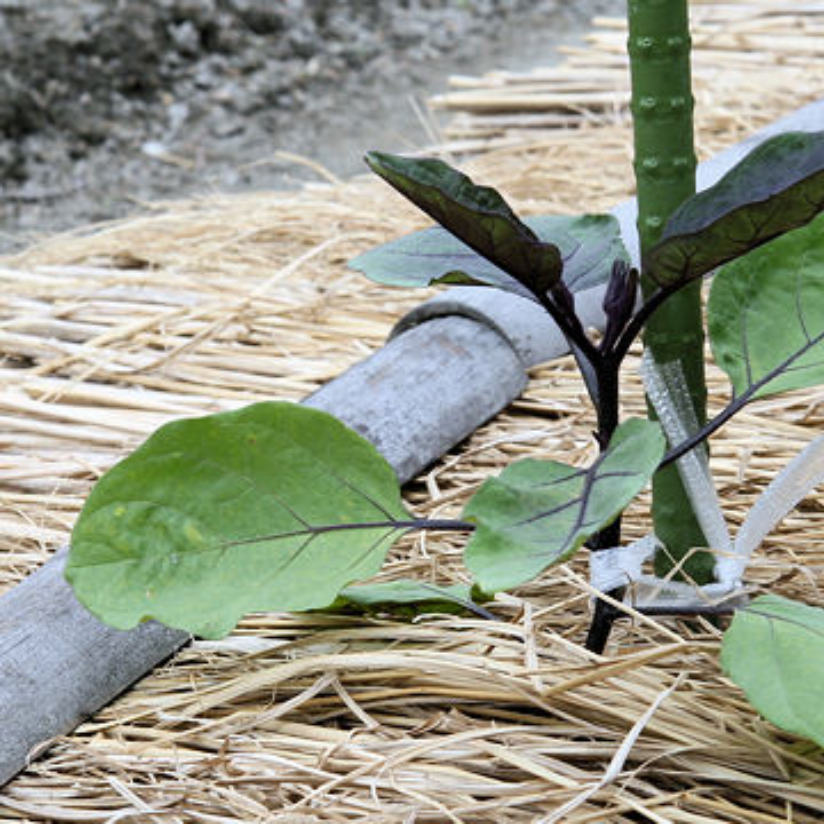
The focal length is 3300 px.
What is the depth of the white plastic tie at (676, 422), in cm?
88.7
